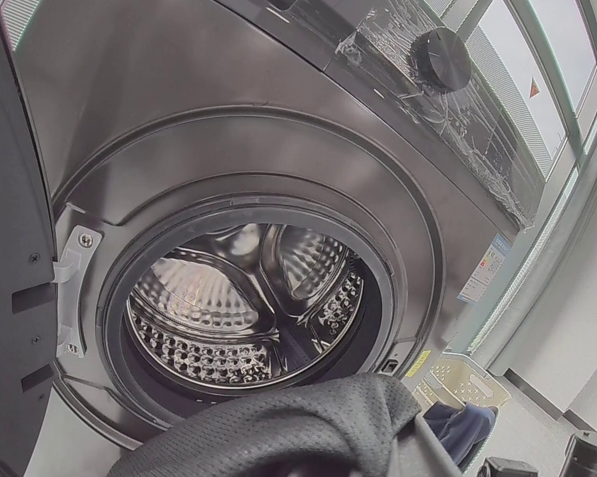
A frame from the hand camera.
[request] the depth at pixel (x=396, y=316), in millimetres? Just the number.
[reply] 325
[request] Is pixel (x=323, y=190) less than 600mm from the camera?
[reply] Yep.
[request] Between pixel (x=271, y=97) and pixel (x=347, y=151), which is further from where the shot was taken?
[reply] pixel (x=347, y=151)
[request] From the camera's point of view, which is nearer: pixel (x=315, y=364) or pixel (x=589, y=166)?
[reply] pixel (x=315, y=364)
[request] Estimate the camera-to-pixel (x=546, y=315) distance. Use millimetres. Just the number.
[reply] 1526
